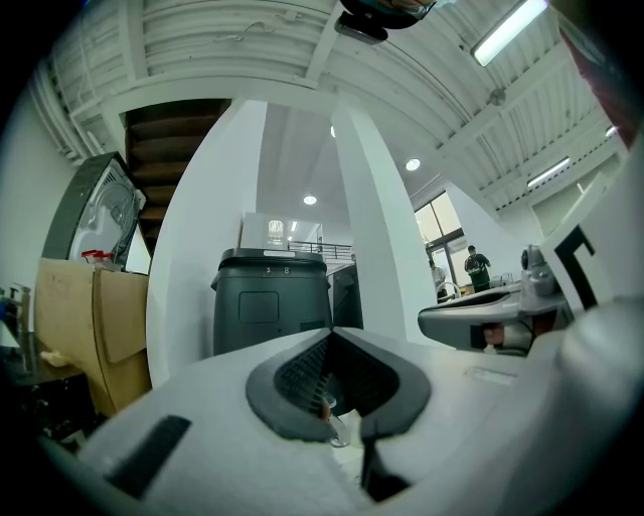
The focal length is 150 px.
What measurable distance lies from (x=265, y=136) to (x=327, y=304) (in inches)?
199.66

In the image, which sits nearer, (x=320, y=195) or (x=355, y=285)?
(x=355, y=285)

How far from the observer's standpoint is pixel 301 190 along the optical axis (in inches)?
215.39

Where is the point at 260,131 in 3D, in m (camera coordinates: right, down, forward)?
(-1.018, -1.922, 1.859)

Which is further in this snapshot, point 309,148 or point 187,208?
point 309,148

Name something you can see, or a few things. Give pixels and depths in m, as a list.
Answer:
- dark bin (269, 301): 0.585 m

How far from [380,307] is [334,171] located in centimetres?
542.5

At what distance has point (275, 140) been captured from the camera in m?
3.806

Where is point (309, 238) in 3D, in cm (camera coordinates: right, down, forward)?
(-69.6, -74.1, 627.9)

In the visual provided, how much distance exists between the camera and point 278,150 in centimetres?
409.4

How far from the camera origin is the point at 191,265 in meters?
0.564

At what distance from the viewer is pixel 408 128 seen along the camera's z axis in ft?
4.244

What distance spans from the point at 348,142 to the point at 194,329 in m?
1.310

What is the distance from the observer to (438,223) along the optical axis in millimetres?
5028

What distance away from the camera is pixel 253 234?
1.633 m

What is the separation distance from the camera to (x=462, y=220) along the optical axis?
4.037 m

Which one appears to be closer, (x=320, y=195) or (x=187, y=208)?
(x=187, y=208)

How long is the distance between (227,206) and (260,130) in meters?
1.686
